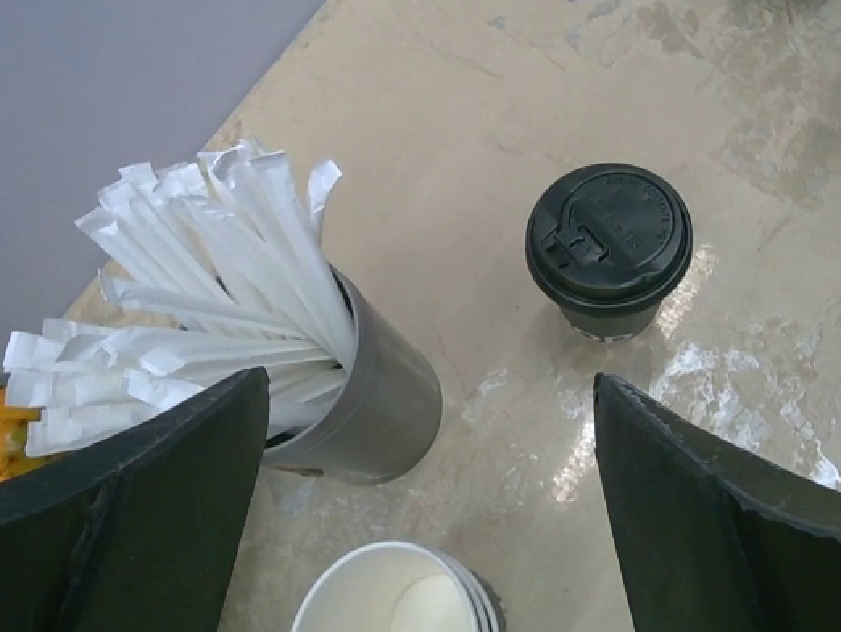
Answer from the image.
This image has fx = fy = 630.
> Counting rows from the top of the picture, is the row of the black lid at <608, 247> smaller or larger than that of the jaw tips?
Smaller
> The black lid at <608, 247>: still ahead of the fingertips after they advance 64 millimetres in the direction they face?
Yes
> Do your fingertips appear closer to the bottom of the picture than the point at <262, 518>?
No
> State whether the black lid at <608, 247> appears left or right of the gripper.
Right
